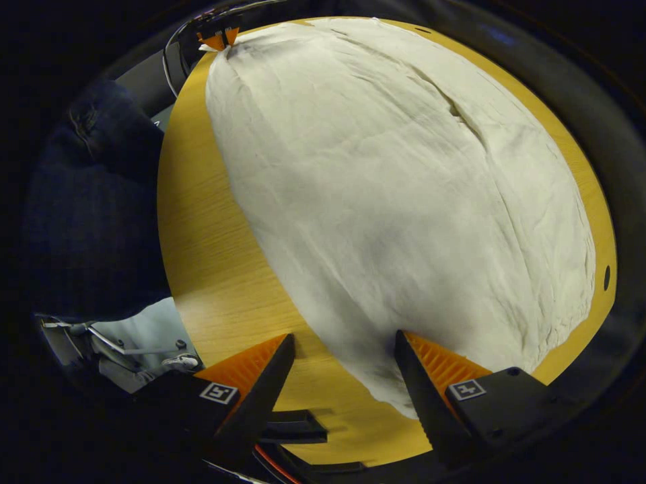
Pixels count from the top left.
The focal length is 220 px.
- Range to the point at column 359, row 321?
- roughly 129 mm
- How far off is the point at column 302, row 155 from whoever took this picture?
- roughly 144 mm
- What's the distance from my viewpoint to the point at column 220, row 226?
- roughly 144 mm
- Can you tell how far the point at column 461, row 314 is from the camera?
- roughly 122 mm
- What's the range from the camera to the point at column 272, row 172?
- roughly 144 mm
